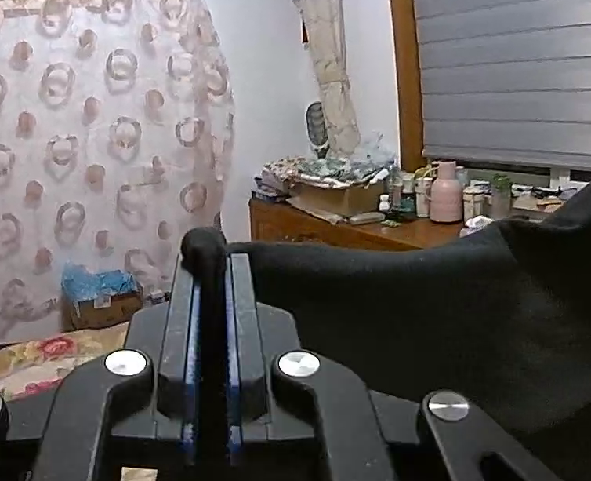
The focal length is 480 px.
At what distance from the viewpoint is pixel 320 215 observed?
81.05 inches

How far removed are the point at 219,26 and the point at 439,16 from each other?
1056 mm

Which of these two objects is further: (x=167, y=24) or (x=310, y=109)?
(x=310, y=109)

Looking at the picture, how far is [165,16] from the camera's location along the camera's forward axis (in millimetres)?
1990

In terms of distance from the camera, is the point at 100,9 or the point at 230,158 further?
the point at 230,158

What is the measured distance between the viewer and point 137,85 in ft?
6.527

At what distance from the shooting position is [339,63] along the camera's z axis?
7.313 feet

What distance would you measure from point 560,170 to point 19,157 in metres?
2.150

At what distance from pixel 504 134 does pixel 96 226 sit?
1759 mm

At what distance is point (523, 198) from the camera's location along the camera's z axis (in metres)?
1.725

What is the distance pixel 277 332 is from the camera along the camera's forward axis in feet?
0.306

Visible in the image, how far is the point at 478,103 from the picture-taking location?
183.1 centimetres

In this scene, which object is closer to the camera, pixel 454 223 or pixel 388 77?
pixel 454 223

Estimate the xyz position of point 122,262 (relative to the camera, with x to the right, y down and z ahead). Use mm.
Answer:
(-775, 114, 2110)

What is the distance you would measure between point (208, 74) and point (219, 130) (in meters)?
0.274

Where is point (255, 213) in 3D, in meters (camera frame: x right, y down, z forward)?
(-0.204, -0.134, 2.449)

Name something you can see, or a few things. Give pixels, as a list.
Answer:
- window blind [556, 17]
- small black garment [501, 315]

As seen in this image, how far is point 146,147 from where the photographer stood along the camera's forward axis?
6.788 feet
